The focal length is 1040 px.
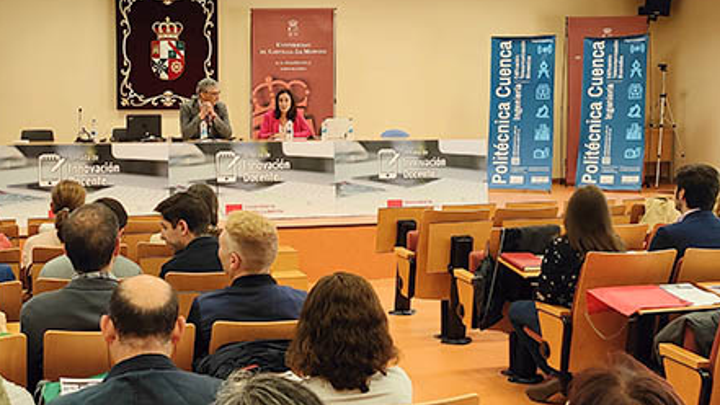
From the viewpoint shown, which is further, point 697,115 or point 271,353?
point 697,115

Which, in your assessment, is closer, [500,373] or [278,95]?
[500,373]

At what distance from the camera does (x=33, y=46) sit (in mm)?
12047

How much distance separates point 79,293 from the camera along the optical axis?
3.75m

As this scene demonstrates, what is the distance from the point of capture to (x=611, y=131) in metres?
13.8

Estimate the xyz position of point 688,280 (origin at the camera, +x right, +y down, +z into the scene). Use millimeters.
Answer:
(1594, 381, 5141)

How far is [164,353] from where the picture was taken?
269 cm

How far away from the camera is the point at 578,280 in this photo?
511 centimetres

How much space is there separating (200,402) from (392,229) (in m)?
5.36

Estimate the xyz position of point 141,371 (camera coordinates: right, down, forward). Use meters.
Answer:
(-0.54, 0.42, 2.53)

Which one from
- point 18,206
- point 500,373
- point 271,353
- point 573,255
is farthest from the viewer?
point 18,206

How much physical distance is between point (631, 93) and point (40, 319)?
11242 mm

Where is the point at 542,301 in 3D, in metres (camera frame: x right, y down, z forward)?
(0.94, 0.51, 5.38)

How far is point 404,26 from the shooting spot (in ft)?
44.9

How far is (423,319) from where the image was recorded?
7.69m

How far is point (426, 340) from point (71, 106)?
22.5 ft

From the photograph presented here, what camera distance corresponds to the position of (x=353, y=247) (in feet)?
30.0

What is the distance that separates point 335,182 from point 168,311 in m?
6.61

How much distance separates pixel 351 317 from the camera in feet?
8.76

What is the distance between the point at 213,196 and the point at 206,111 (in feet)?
12.2

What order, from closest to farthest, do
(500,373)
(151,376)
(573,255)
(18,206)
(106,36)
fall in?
(151,376) < (573,255) < (500,373) < (18,206) < (106,36)

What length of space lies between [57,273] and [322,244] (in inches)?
175

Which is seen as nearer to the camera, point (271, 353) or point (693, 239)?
point (271, 353)
